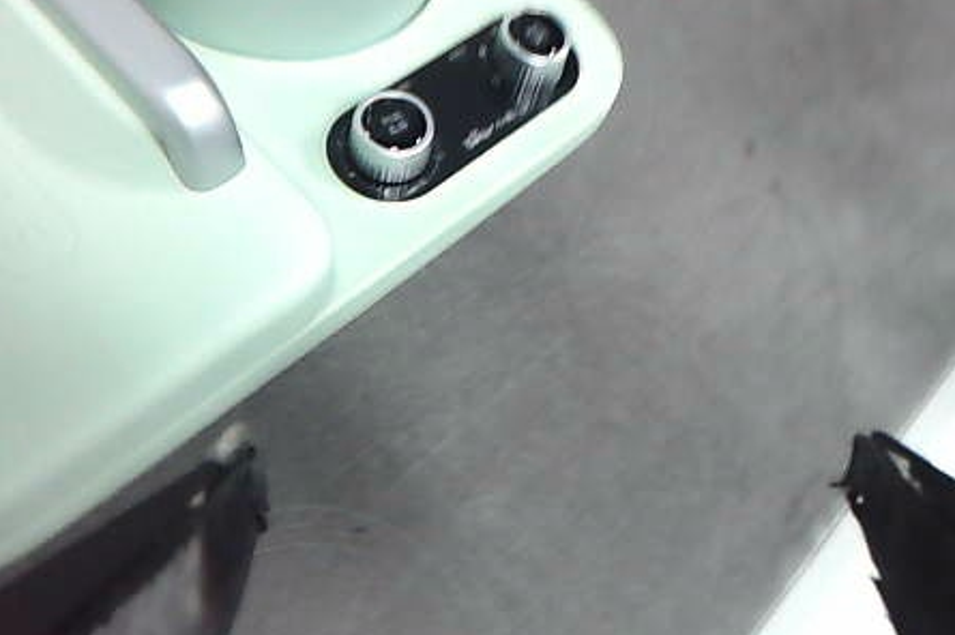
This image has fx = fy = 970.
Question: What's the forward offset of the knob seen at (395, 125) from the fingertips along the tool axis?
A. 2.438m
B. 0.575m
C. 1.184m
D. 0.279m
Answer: D.

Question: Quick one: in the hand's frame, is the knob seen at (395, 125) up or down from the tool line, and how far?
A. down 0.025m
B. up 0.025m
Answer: A.

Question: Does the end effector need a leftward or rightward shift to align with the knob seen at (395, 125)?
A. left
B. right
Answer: A.

